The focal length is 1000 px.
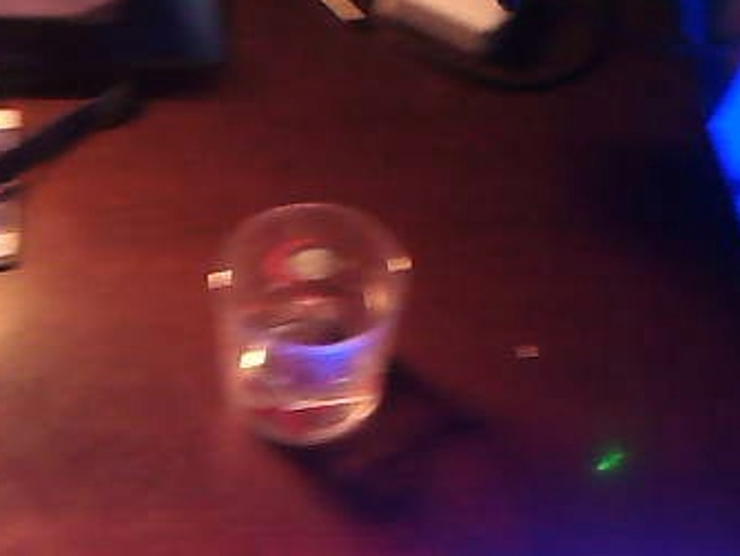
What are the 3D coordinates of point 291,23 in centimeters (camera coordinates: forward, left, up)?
(66.7, 5.0, 16.5)

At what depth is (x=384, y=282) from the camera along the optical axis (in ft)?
1.466

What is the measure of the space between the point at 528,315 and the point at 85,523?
24.8 centimetres

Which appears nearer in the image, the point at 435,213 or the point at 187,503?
the point at 187,503

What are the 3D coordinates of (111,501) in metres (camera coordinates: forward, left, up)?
(0.464, 0.116, -0.102)

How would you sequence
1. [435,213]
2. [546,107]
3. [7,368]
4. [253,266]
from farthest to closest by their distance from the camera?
[546,107], [435,213], [7,368], [253,266]

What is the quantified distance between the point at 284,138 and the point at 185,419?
194mm

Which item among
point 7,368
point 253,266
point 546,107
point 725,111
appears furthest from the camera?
point 725,111

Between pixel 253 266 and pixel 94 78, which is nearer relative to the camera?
pixel 253 266

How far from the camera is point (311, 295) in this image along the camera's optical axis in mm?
475

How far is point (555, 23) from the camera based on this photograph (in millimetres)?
695

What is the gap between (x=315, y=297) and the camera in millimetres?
475

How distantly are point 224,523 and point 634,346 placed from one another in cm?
23.8

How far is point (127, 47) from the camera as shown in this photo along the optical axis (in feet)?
2.045

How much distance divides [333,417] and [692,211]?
10.87 inches

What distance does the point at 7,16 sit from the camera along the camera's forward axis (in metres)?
0.601

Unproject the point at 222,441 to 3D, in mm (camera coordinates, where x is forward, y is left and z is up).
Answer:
(486, 70, -79)

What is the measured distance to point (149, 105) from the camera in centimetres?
61.2

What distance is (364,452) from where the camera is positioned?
0.490 m

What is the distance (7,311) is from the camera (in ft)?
1.697

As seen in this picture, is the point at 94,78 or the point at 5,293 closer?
the point at 5,293

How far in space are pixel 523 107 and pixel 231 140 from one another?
0.187 meters

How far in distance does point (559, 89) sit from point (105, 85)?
28.3cm
